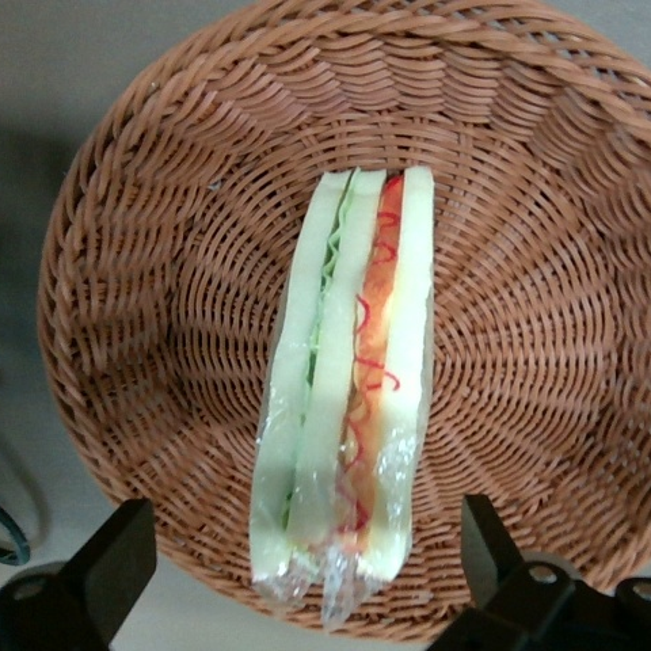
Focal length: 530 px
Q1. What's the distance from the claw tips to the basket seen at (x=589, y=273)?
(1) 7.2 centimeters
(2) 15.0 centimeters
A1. 2

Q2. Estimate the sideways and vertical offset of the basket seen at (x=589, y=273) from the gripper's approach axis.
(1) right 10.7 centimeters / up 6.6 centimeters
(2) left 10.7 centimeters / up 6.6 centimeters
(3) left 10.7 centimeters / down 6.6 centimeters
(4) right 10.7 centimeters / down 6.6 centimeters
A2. 1

